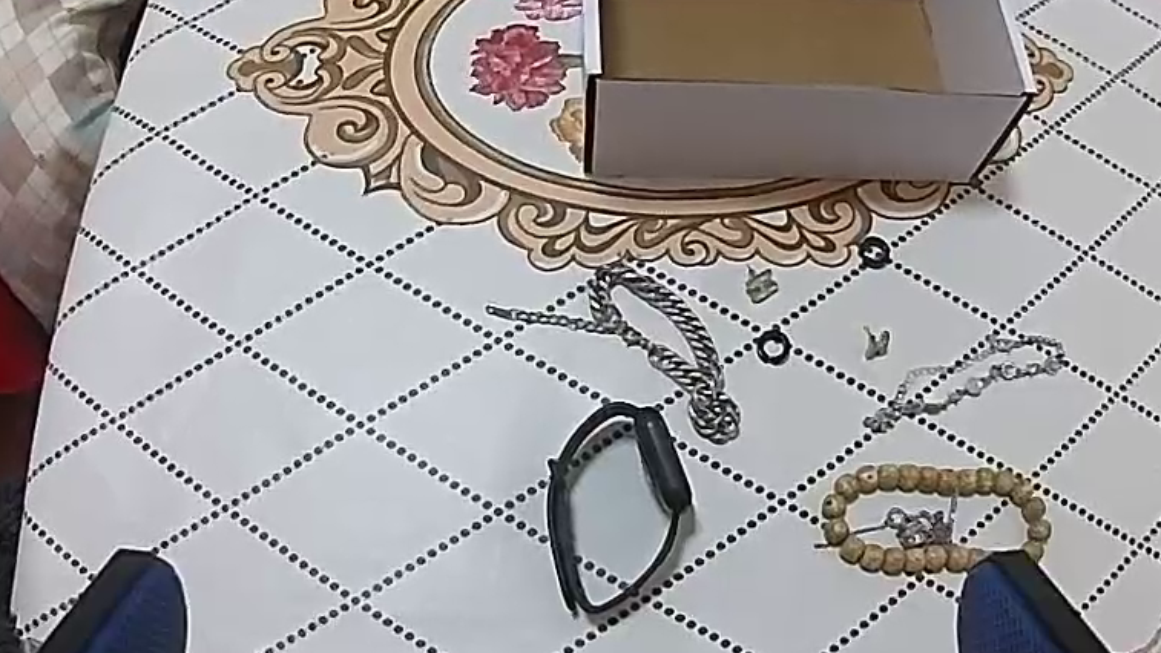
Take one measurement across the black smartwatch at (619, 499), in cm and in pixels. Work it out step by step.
Real size ≈ 7.8 cm
Edge pixels: (619, 403), (619, 613)
Size in the image = 613 - 403 = 210 px
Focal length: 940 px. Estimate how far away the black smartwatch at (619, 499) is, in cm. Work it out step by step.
Distance = focal length × real size / size in the image = 940 × 7.8 / 210 = 34.9 cm
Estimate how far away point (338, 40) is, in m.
0.42
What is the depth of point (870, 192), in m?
0.39
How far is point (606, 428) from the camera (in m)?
0.35
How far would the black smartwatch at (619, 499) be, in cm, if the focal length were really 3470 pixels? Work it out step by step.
Distance = focal length × real size / size in the image = 3470 × 7.8 / 210 = 128.9 cm
